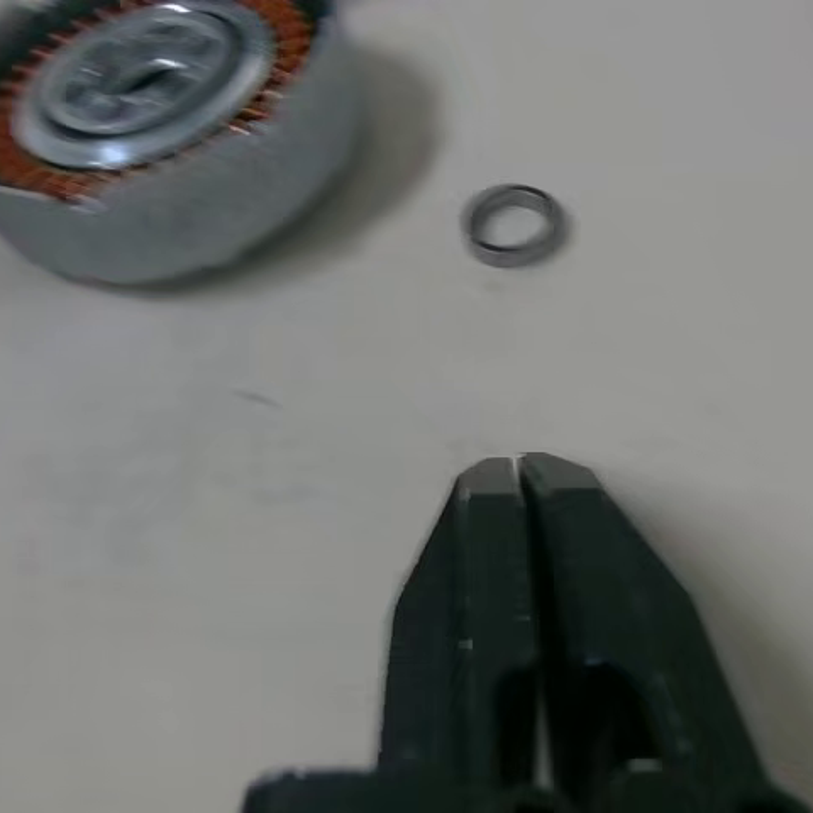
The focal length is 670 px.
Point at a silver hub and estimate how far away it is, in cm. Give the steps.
Pixel: (165, 71)
Endpoints: (17, 139), (269, 31)
Span in the image = sqrt((269 - 17)^2 + (139 - 31)^2) = 274 px
True span: about 6.2 cm
Distance = focal length * true span / span in the image = 670 * 6.2 / 274 = 15.2 cm
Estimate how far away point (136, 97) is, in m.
0.148
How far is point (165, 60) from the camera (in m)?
0.156
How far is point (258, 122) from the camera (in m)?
0.132
